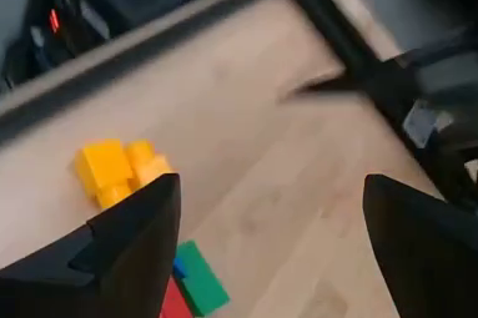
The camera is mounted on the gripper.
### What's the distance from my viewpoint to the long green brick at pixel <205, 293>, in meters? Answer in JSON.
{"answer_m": 0.342}

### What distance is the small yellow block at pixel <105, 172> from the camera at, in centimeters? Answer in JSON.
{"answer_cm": 32.8}

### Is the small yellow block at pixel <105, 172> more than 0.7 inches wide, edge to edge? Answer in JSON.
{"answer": true}

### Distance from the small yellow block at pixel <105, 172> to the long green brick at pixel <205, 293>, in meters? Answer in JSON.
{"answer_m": 0.132}

